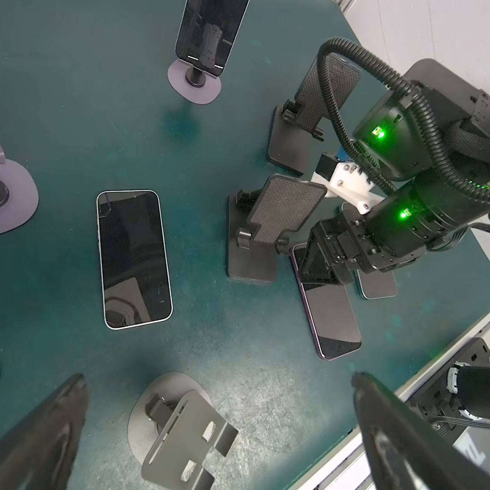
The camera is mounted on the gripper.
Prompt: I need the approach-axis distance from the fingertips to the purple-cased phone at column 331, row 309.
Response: roughly 23.8 centimeters

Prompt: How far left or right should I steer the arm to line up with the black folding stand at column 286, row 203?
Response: 7.5 centimeters to the right

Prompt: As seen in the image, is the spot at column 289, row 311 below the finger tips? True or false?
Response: false

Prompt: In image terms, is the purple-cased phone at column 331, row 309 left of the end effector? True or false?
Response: false

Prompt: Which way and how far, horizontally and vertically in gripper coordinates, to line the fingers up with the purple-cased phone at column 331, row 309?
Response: 16.0 centimeters to the right and 17.2 centimeters down

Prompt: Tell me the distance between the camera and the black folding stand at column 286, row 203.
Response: roughly 29.6 centimeters

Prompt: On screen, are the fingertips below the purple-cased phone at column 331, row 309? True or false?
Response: true

